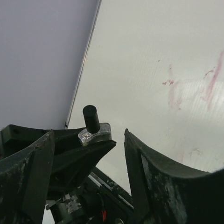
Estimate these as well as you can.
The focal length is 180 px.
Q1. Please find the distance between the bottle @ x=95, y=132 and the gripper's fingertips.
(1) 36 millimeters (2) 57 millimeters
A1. 2

